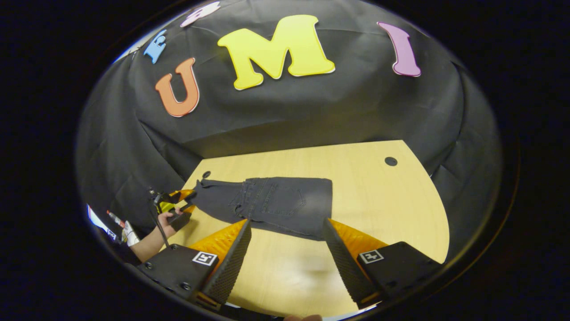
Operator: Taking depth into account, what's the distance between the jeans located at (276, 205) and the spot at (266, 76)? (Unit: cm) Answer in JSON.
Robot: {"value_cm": 44.3}
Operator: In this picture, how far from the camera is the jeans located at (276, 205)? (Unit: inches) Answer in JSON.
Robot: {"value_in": 14.9}
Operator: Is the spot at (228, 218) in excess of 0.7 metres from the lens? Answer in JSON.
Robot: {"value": false}
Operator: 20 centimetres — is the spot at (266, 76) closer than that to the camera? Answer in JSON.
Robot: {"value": false}
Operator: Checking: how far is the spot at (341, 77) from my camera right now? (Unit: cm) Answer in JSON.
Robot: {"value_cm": 33.8}
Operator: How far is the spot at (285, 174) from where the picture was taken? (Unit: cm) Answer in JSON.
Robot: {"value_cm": 50.9}
